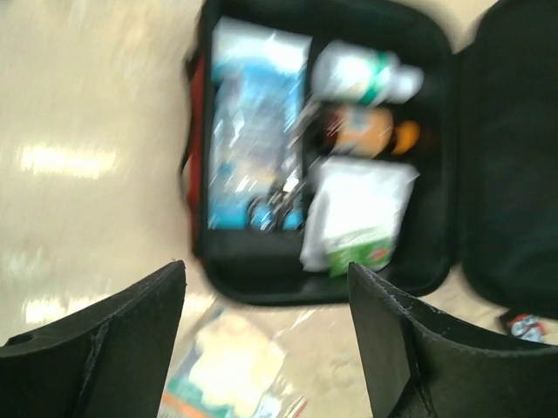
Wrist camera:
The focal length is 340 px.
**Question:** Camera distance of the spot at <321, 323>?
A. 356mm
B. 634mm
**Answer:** A.

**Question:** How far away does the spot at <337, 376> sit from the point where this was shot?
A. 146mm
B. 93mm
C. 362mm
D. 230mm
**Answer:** C.

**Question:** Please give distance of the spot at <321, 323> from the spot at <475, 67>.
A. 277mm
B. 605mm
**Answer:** A.

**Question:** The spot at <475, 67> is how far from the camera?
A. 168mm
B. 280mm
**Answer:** B.

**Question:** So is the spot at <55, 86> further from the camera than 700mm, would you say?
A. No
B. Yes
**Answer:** A.

